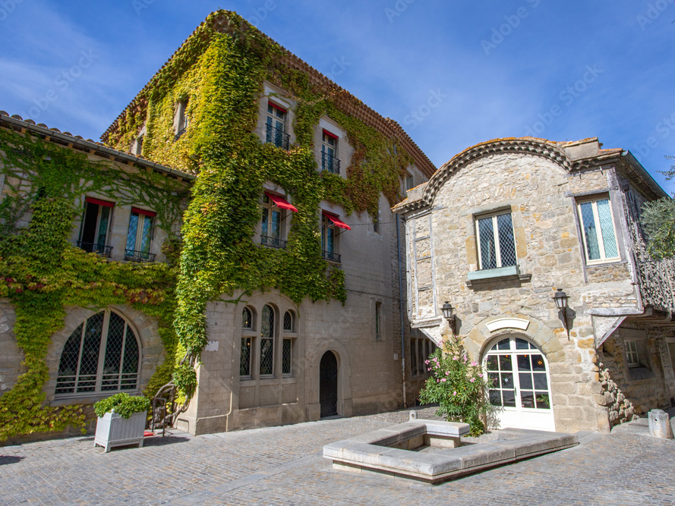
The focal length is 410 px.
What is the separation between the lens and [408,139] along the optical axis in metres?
19.1

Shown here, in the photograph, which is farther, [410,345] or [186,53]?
[410,345]

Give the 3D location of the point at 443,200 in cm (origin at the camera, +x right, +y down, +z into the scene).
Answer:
(305, -150, 1164)

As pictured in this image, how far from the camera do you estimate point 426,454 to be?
591 centimetres

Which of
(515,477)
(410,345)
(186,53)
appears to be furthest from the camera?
(410,345)

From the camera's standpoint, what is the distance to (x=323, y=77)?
48.9ft

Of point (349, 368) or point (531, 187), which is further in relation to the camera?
point (349, 368)

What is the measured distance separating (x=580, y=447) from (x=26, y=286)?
11604 mm

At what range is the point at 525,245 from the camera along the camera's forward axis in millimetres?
10070

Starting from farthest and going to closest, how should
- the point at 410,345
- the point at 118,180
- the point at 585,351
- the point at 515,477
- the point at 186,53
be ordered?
the point at 410,345
the point at 186,53
the point at 118,180
the point at 585,351
the point at 515,477

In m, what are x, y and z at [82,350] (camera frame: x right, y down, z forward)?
(-5.90, 2.25, 9.71)

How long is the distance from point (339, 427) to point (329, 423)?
0.72 meters

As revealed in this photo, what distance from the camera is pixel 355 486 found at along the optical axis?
5535 mm

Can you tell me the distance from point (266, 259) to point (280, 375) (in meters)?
3.34

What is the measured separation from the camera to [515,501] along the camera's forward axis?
4839 mm

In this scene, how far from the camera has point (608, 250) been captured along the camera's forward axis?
9063 mm

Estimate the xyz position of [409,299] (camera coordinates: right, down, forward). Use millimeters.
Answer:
(2107, 1343, 11886)

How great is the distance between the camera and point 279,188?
1283 centimetres

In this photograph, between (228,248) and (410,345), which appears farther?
(410,345)

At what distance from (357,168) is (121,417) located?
11.1m

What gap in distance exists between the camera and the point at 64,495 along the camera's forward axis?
553 cm

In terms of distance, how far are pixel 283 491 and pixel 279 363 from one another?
6342mm

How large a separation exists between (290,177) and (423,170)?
1008 cm
